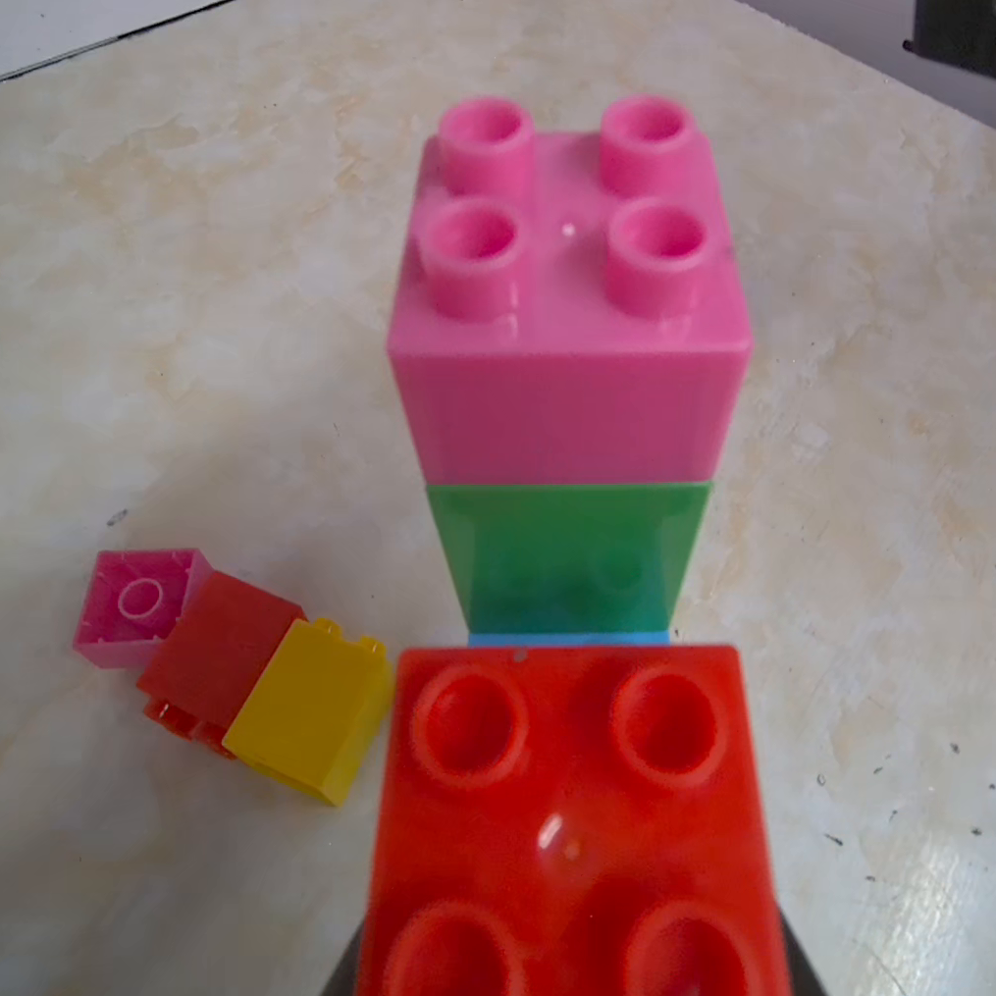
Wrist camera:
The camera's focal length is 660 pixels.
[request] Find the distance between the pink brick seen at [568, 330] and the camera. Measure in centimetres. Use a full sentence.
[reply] Along the camera's viewing axis, the pink brick seen at [568, 330] is 6.0 centimetres out.
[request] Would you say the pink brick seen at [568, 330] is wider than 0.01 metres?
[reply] yes
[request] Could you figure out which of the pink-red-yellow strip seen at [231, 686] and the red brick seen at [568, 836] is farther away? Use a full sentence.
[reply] In terms of distance to the camera, between the pink-red-yellow strip seen at [231, 686] and the red brick seen at [568, 836] the larger belongs to the pink-red-yellow strip.
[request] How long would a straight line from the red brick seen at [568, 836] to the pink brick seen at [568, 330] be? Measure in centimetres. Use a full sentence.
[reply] The 3D distance between the red brick seen at [568, 836] and the pink brick seen at [568, 330] comes to 4.2 centimetres.
